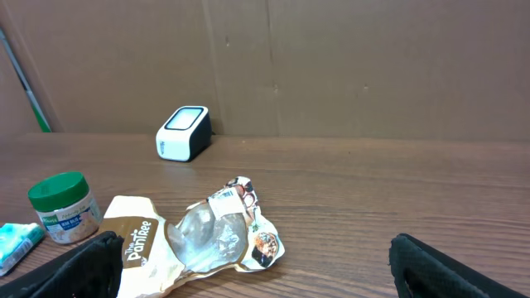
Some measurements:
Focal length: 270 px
### How far from the tips of my gripper is the jar?
~0.370m.

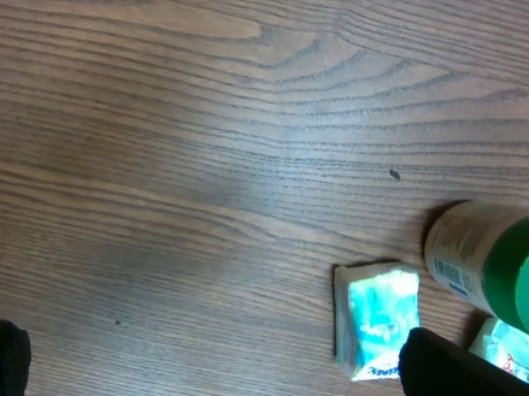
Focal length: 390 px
### How far from the tips of my gripper is the jar?
~0.188m.

